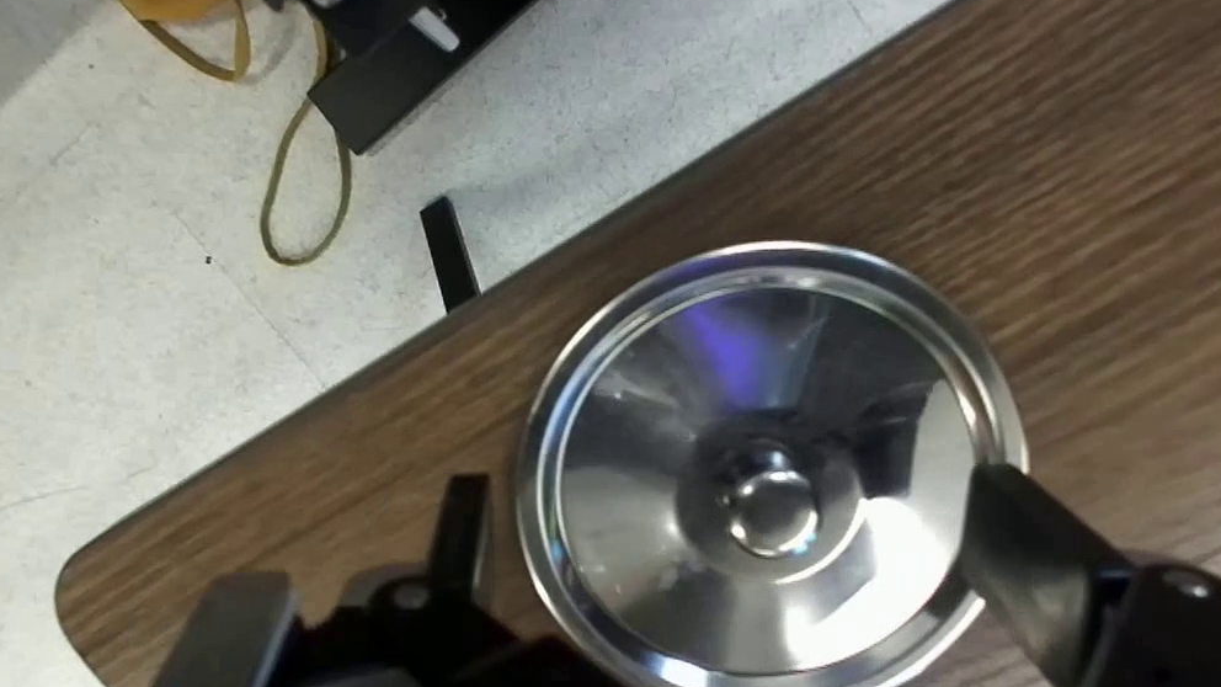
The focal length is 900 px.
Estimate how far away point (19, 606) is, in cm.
96.7
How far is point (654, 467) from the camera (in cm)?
17.1
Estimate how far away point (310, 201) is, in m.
0.848
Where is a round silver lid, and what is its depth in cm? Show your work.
Pixel: (774, 409)
Endpoints: (536, 403), (958, 537)
Size in the image = √((958 - 536)² + (537 - 403)²) = 443 px
Physical size ≈ 8.2 cm
Distance = focal length · physical size / size in the image = 900 · 8.2 / 443 = 16.7 cm
